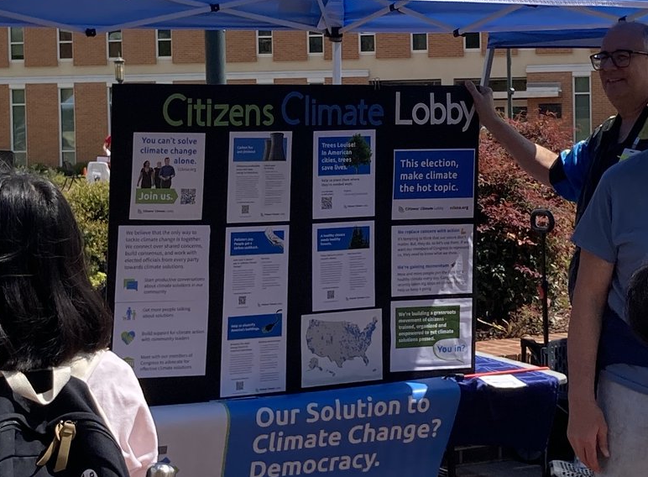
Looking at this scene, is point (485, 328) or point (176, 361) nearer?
point (176, 361)

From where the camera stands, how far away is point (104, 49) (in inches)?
2048

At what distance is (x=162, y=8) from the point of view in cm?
568

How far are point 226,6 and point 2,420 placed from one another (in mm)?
3322

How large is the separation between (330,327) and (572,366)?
1078 mm

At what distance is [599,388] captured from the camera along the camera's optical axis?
3.73m

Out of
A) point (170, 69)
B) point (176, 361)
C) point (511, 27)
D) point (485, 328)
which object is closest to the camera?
point (176, 361)

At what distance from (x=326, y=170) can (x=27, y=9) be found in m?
1.92

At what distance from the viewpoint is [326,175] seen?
4434 mm

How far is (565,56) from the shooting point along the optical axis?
157 ft

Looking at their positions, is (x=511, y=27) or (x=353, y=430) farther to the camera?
(x=511, y=27)

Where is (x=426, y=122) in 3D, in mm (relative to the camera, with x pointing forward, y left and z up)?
(4616, -399, 451)

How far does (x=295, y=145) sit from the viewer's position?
4.38 metres

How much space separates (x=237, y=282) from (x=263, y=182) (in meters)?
0.38

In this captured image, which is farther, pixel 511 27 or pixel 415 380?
pixel 511 27

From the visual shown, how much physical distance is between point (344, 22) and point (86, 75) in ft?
160

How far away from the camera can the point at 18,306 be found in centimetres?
208

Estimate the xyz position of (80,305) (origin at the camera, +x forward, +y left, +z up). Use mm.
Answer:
(2162, 449, -123)

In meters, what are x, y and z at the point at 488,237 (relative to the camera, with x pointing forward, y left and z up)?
(8.88, -1.24, 0.01)

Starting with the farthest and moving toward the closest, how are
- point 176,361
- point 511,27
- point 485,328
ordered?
point 485,328, point 511,27, point 176,361

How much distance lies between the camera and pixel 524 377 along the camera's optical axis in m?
4.72

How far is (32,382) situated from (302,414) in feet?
7.58

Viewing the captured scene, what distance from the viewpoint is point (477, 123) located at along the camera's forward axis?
15.3ft
